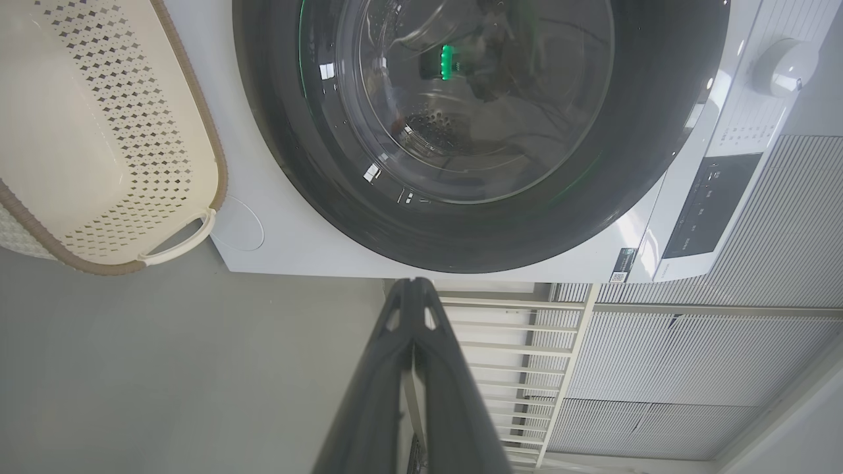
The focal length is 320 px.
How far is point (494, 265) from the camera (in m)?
0.42
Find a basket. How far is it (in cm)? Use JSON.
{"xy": [139, 144], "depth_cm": 39.0}
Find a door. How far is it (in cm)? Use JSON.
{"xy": [297, 178], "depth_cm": 38.0}
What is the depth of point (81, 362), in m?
0.35
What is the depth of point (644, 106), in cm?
31.1
